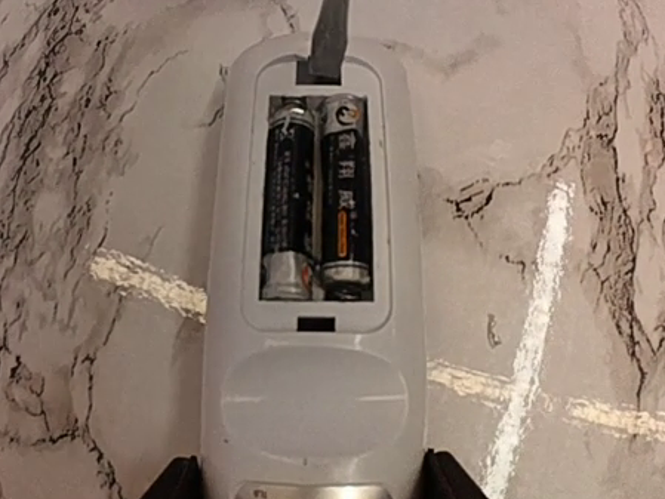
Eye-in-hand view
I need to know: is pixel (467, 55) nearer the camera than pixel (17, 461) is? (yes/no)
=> no
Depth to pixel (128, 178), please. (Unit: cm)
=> 12.8
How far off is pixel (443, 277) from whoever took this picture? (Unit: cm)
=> 12.3
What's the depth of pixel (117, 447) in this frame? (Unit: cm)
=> 11.3
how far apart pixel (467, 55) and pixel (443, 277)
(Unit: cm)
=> 6.7
